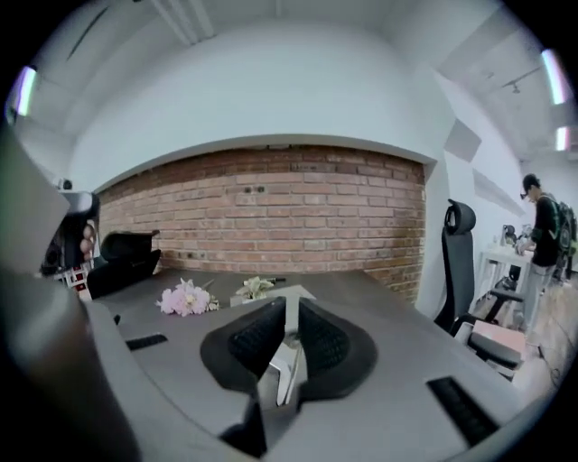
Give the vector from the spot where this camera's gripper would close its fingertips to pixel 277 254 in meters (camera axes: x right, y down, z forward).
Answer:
(-0.059, 0.068, 0.610)

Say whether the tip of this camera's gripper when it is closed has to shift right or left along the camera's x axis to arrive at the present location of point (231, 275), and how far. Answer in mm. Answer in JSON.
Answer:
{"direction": "left", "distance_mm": 303}

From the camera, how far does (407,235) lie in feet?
2.305

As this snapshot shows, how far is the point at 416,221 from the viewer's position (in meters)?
0.697

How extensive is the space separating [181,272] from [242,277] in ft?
1.351

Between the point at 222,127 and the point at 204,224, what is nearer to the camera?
the point at 222,127

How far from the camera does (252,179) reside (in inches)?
27.46

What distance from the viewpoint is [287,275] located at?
27.34 inches

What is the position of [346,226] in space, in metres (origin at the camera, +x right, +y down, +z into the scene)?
(0.303, -0.029, 0.705)

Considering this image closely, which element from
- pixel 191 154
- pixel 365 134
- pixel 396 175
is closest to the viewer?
pixel 365 134

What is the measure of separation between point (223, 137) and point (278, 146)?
0.289 meters

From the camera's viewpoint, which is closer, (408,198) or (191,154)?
(191,154)

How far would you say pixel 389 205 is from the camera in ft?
2.281

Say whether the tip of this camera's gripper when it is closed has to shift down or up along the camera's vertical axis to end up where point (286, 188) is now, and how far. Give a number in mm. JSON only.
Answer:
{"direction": "up", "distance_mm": 281}

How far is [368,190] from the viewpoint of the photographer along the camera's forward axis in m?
0.693

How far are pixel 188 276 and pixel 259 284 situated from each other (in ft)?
1.917

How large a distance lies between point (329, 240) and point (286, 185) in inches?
14.55

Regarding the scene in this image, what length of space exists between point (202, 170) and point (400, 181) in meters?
1.211

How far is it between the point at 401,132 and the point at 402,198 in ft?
1.282

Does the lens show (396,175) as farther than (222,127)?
Yes

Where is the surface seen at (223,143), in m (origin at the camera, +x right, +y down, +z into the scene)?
(-0.333, -0.443, 0.572)

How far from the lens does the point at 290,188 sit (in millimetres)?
699

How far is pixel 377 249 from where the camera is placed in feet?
2.324

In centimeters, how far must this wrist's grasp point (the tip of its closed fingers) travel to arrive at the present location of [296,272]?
63.6

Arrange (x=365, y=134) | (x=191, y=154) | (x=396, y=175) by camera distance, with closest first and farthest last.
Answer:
(x=365, y=134)
(x=191, y=154)
(x=396, y=175)

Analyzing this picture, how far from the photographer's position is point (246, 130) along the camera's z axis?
0.542 meters

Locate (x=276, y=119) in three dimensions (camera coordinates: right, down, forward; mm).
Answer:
(-63, -530, 538)
